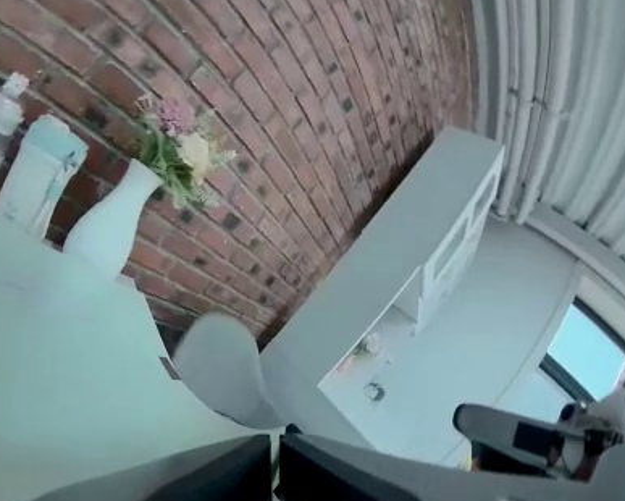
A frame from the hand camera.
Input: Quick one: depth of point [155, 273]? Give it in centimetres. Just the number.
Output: 48.2
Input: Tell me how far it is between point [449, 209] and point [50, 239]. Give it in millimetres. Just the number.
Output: 1058
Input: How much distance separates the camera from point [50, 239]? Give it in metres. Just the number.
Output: 0.294
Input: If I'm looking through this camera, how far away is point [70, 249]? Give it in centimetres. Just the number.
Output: 25.1
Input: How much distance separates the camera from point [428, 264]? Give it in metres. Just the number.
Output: 0.765
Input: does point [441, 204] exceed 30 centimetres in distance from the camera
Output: yes
